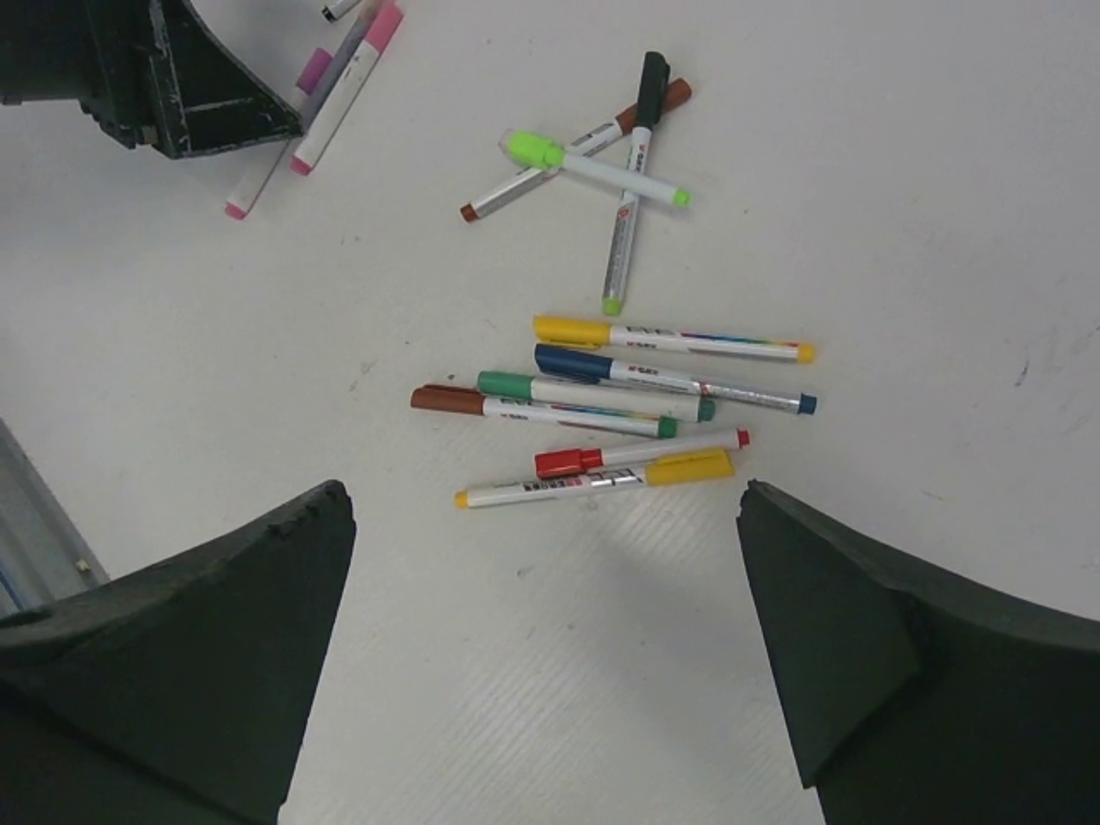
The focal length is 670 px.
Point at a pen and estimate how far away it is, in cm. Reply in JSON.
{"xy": [559, 361], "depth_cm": 34.5}
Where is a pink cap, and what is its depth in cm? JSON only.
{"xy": [306, 81], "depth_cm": 42.5}
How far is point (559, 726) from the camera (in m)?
0.322
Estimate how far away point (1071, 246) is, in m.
0.305
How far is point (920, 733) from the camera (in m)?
0.078
